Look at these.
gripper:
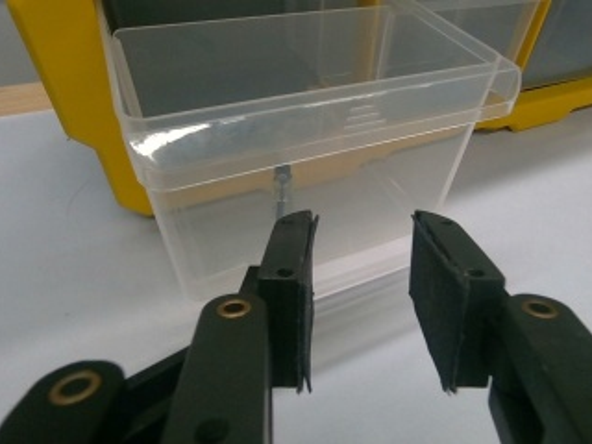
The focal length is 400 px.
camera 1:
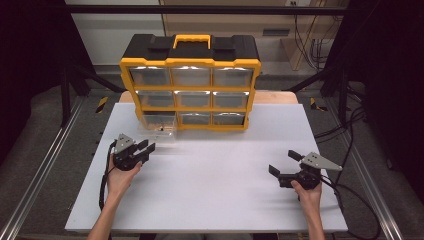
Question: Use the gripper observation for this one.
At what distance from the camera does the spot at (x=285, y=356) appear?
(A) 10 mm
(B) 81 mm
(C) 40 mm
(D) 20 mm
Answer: B

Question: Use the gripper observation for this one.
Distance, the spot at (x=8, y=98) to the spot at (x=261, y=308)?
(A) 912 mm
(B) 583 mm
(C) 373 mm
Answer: C

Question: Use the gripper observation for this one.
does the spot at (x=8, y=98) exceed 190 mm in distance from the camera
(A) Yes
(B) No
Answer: A

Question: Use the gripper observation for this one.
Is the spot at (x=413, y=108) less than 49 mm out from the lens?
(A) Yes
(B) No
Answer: B

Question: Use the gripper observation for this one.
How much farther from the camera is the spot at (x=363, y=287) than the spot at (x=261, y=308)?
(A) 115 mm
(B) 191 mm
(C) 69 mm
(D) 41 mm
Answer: A

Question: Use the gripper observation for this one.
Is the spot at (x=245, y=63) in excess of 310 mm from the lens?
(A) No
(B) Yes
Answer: A

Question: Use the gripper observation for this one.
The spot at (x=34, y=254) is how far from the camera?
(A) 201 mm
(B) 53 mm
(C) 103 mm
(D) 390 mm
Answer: A

